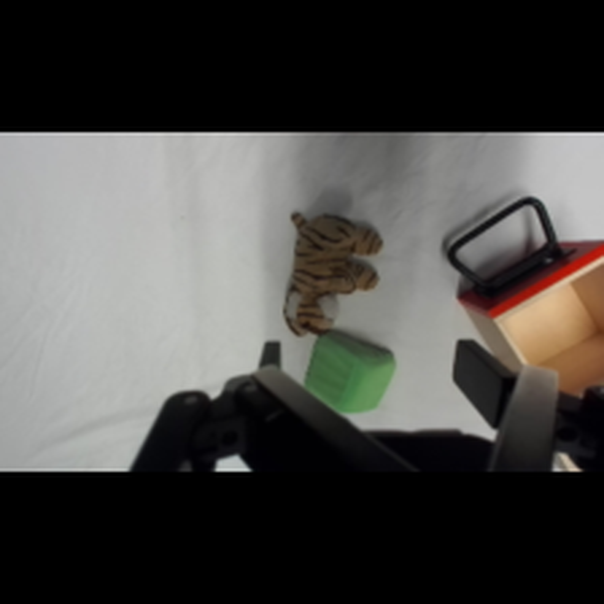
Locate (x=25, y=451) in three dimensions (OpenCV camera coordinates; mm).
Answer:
(-406, 214, 477)

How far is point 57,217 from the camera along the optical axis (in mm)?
386

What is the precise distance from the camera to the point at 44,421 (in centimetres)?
46.2

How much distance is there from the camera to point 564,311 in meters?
0.376

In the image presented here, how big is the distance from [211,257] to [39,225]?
209mm

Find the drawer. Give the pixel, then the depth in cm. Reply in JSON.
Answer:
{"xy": [567, 324], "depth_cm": 37.9}

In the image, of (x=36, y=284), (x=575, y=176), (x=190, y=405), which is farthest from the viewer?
(x=36, y=284)

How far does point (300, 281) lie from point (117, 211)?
23.4cm

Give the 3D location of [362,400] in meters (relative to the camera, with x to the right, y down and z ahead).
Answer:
(0.071, 0.112, 0.387)

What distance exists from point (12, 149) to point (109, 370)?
0.923 feet

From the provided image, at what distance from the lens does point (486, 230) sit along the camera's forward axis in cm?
35.5

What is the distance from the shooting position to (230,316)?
1.345ft

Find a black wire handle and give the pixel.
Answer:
(505, 244)

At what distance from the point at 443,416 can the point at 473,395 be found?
34.0 cm

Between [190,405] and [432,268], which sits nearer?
[190,405]

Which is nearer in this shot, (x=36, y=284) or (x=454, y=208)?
(x=454, y=208)

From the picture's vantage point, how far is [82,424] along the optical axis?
461mm

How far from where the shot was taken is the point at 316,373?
404mm

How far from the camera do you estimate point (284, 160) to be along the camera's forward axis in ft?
1.178
